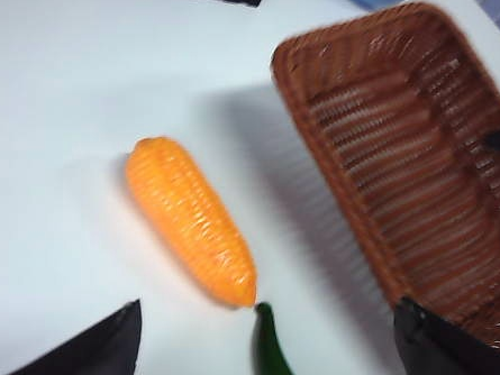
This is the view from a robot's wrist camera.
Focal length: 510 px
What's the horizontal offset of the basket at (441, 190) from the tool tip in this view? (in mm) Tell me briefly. Maybe 157 mm right.
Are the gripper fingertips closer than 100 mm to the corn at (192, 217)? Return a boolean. false
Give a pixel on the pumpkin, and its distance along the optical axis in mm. I can't find the pumpkin in this picture.
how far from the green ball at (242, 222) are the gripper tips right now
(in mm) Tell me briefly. I can't tell, because I don't see any green ball.
